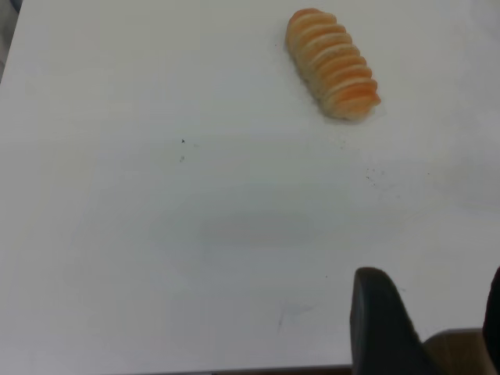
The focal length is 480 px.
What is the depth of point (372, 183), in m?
0.479
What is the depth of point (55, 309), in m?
0.433
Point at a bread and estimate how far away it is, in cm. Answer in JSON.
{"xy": [336, 73], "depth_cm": 48.4}
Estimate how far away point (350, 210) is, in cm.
46.7
